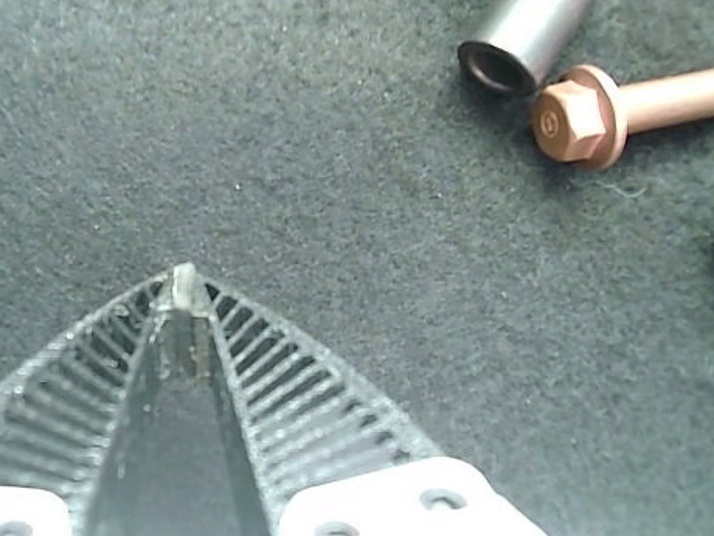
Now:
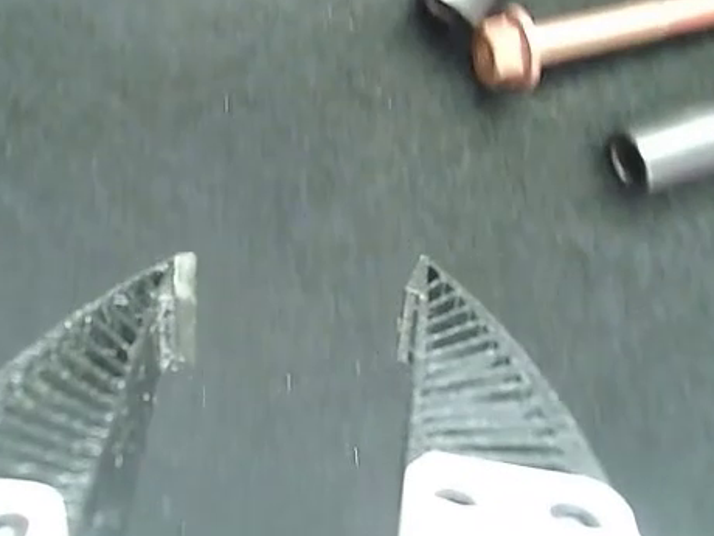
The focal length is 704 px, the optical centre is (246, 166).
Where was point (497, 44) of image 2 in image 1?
[568, 100]
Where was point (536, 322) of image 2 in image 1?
[666, 487]
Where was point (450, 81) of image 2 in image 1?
[510, 161]
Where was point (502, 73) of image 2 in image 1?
[578, 135]
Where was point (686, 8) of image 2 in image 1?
out of view
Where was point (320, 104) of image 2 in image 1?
[352, 188]
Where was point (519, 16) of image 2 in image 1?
[589, 69]
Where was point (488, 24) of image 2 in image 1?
[551, 83]
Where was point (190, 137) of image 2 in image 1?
[190, 228]
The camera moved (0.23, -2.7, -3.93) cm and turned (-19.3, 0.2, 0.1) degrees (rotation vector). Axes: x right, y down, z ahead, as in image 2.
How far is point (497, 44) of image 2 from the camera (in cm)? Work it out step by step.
Same point in image 1: (568, 100)
Lens distortion: small
Corrected for the turn = (568, 100) rotated by (19.3, -0.2, -0.1) degrees = (595, -157)
Disparity in y = -157 - 44 = -201 px
Pixels from centre = -157 - 166 = -323 px
Depth = (focal length * move down - pixels from centre * move ahead) / disparity = (704 * (-2.7) - (-323) * (-3.93)) / (-201) = (-1900.8 - 1269.39) / (-201) = -3170.19 / (-201) = 15.8 cm
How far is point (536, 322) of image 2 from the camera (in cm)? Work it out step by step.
Same point in image 1: (666, 487)
Lens distortion: small
Corrected for the turn = (666, 487) rotated by (19.3, -0.2, -0.1) degrees = (627, 229)
Disparity in y = 229 - 322 = -93 px
Pixels from centre = 229 - 166 = 63 px
Depth = (focal length * move down - pixels from centre * move ahead) / disparity = (704 * (-2.7) - 63 * (-3.93)) / (-93) = (-1900.8 - (-247.59)) / (-93) = -1653.21 / (-93) = 17.8 cm
